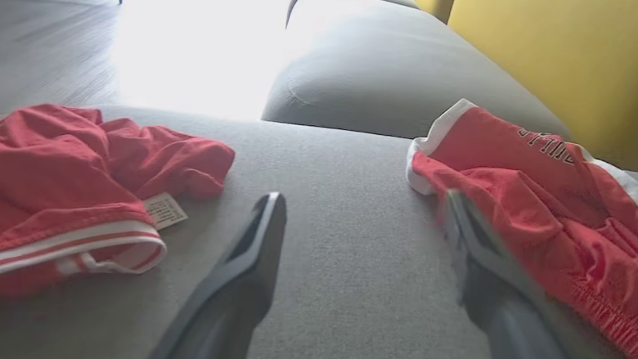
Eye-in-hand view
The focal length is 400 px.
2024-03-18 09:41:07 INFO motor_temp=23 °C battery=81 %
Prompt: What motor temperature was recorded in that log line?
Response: 23 °C

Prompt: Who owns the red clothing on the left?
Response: I can't tell from the photo who owns it.

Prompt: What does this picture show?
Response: It shows a gripper's two dark fingers over a grey upholstered surface, with a red garment on either side.

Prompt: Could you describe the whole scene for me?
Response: Two crumpled red pieces of clothing with white trim lie on a grey upholstered surface, one on each side. Two dark gripper fingers reach in from the bottom of the view. Behind them are more grey upholstery, a yellow surface and a brightly lit patch of floor.

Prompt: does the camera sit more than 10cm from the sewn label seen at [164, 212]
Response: yes

